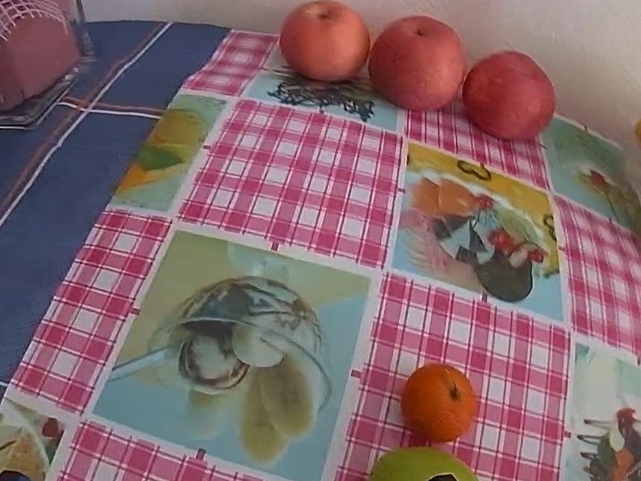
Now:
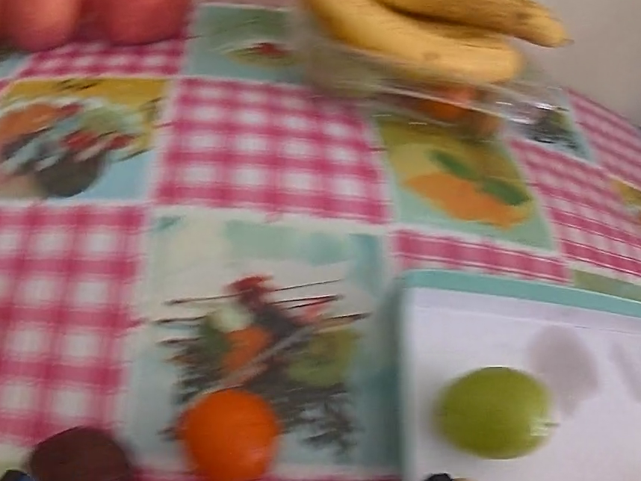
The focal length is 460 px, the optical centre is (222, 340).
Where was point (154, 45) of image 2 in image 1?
[517, 146]
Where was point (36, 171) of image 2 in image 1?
[476, 263]
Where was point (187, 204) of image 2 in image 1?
[591, 336]
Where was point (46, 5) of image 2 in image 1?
[442, 71]
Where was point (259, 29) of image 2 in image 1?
[587, 153]
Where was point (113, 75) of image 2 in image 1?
[498, 170]
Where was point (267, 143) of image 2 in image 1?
[628, 290]
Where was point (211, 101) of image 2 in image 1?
[585, 232]
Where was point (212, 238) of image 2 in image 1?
[608, 371]
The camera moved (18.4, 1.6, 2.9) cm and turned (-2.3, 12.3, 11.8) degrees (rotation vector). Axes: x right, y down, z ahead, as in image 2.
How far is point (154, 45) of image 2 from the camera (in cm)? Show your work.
Same point in image 1: (517, 146)
Lens distortion: too large to triangulate
Depth ≈ 29.2 cm
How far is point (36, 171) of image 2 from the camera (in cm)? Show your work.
Same point in image 1: (476, 263)
Lens distortion: too large to triangulate
Depth ≈ 22.9 cm
